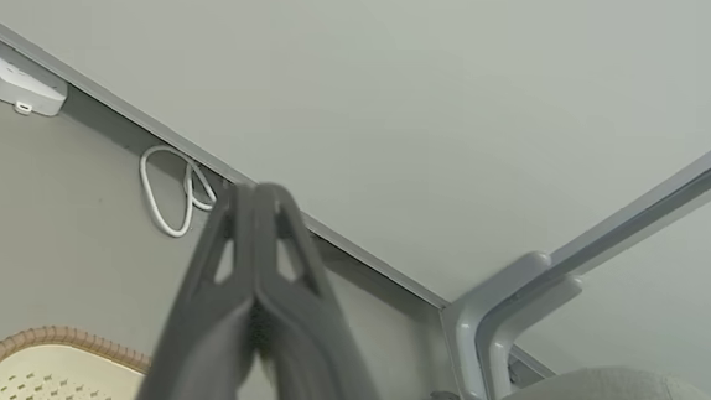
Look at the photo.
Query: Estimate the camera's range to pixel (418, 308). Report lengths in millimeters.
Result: 1078 mm
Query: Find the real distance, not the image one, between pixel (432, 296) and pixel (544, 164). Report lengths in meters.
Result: 0.286 m
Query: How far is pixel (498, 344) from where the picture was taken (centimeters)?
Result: 102.4 cm
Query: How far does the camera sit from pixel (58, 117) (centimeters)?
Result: 74.5 cm
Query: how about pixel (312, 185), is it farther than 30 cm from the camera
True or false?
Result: True
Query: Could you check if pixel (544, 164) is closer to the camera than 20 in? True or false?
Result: False
